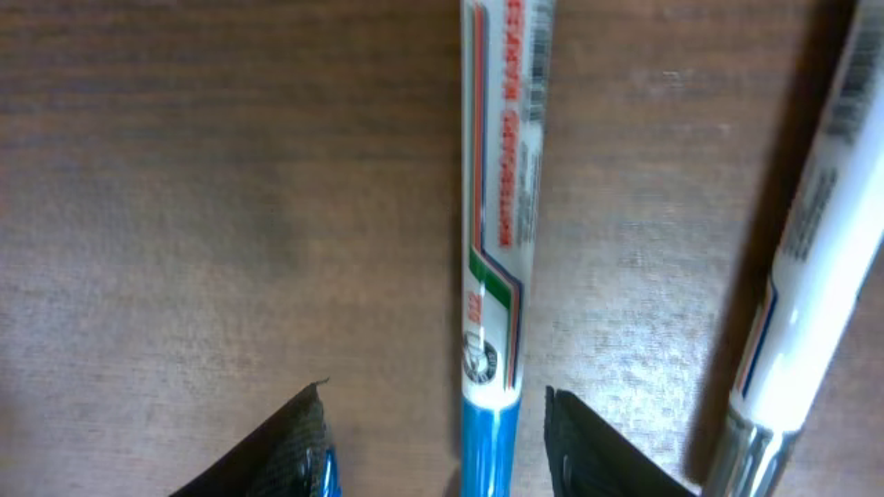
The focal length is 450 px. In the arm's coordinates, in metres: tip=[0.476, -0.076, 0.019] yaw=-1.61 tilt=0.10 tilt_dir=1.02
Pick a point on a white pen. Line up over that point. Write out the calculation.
White pen: at (830, 242)
Spot straight below the gripper: (446, 340)
Offset right in the image ≈ 0.075 m
Offset up in the image ≈ 0.037 m
Image right, in the arm's axes = (cos(yaw), sin(yaw)) = (cos(-1.61), sin(-1.61)) = (-0.039, -0.999)
Image up, in the arm's axes = (-sin(yaw), cos(yaw)) = (0.999, -0.039)
Move = offset right · image right + offset up · image up = 0.075 · (-0.039, -0.999) + 0.037 · (0.999, -0.039) = (0.034, -0.076) m
New position = tip + move = (0.476, -0.076) + (0.034, -0.076) = (0.510, -0.152) m
Length of the move = √(0.034² + (-0.076)²) = 0.083 m
Lined up before the move (within 0.02 m)? 0.083 ≥ 0.02, so no
